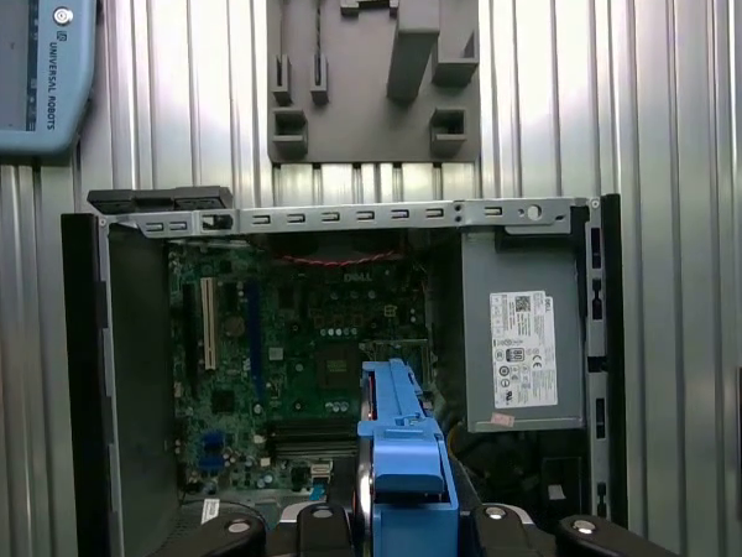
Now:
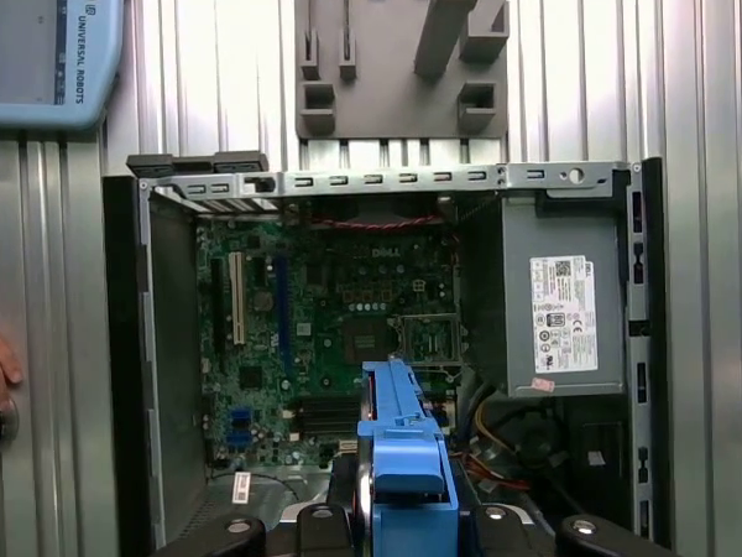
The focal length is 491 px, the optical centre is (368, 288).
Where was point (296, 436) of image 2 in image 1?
[267, 461]
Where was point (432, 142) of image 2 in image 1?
[405, 166]
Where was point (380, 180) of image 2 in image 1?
[337, 217]
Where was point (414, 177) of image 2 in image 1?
[372, 215]
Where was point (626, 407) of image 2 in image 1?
[586, 442]
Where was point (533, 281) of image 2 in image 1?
[493, 316]
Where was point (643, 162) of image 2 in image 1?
[602, 198]
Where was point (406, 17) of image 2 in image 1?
[379, 40]
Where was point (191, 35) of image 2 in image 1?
[164, 59]
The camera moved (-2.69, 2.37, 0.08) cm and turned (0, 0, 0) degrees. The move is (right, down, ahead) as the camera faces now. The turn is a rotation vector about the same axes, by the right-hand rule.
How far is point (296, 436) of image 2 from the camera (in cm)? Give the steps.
Same point in image 1: (267, 461)
Lens distortion: small
Without the rotation = (267, 461) rotated by (0, 0, 0) degrees = (267, 461)
Shift in x = 267 - 296 = -29 px
Pixels from centre = 267 - 368 = -101 px
Depth = (focal length * move right - pixels from centre * move ahead) / shift = (491 * (-2.69) - (-101) * 0.08) / (-29) = (-1320.79 - (-8.08)) / (-29) = -1312.71 / (-29) = 45.3 cm
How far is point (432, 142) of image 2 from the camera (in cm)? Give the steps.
Same point in image 1: (405, 166)
Lens distortion: small
Without the rotation = (405, 166) rotated by (0, 0, 0) degrees = (405, 166)
Shift in x = 405 - 432 = -27 px
Pixels from centre = 405 - 368 = 37 px
Depth = (focal length * move right - pixels from centre * move ahead) / shift = (491 * (-2.69) - 37 * 0.08) / (-27) = (-1320.79 - 2.96) / (-27) = -1323.75 / (-27) = 49.0 cm
